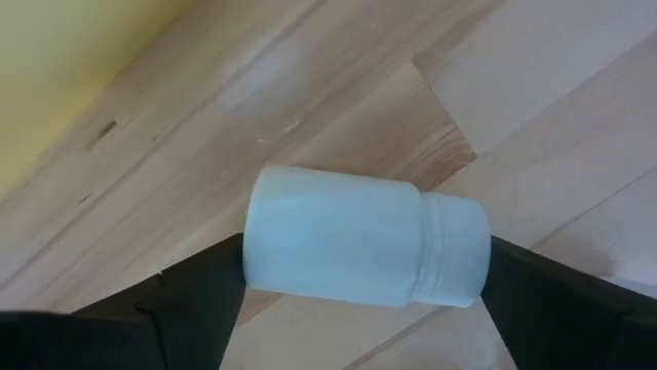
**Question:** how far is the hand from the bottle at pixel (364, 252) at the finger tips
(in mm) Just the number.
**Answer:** 16

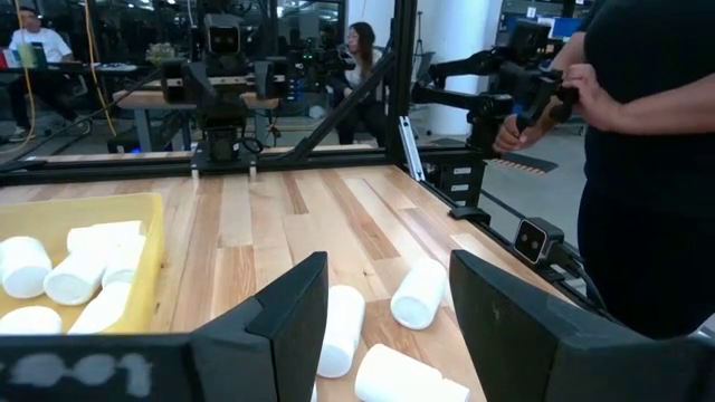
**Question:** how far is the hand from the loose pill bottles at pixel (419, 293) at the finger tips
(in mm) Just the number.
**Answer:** 231

